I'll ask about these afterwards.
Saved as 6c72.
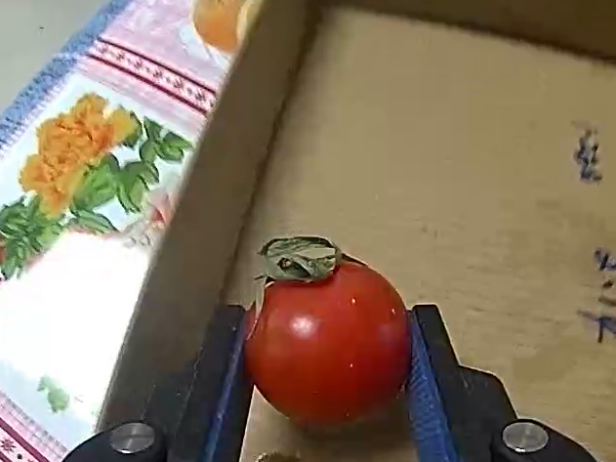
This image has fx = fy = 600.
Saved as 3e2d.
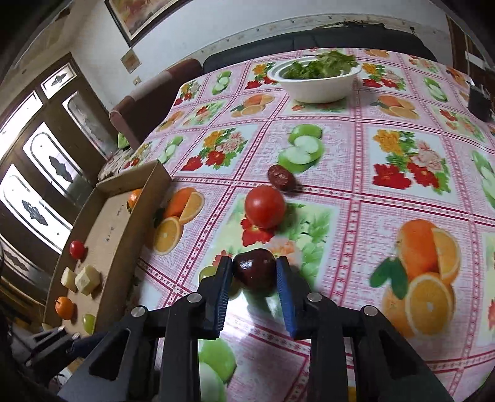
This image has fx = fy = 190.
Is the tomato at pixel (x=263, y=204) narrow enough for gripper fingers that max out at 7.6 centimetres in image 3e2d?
yep
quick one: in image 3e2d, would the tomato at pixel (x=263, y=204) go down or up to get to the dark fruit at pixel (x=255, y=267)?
down
